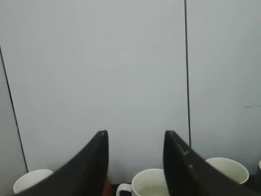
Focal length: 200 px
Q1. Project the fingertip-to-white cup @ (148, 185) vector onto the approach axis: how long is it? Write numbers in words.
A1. Twenty centimetres

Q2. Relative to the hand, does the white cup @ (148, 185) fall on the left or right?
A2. Right

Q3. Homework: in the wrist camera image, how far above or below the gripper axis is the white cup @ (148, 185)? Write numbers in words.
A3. Down by twenty-four centimetres

